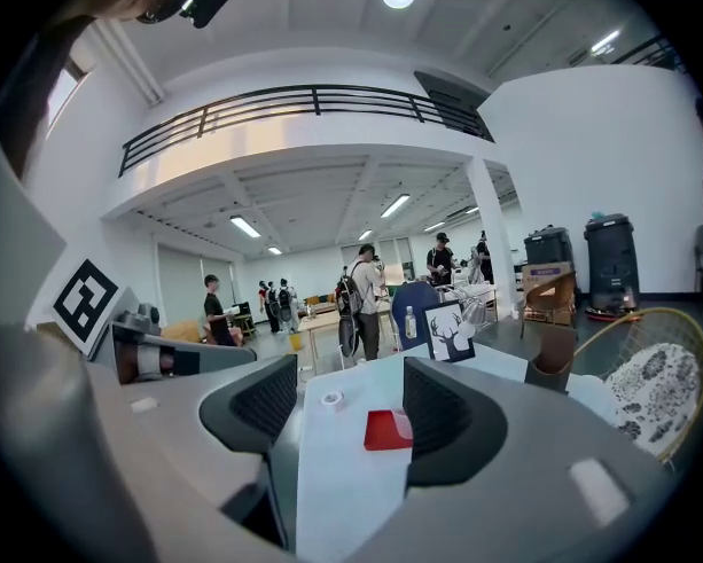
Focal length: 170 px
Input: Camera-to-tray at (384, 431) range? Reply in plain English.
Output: The camera sees the tray at (384, 431) at a depth of 1.0 ft.
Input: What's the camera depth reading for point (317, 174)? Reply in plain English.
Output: The camera is separated from point (317, 174) by 7.5 ft.
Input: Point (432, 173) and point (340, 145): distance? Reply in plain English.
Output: The direct distance between point (432, 173) and point (340, 145) works out to 6.9 ft.
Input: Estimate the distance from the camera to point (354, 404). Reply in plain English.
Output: Point (354, 404) appears at a camera distance of 1.4 ft.
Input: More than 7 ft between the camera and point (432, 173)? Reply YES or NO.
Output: YES.
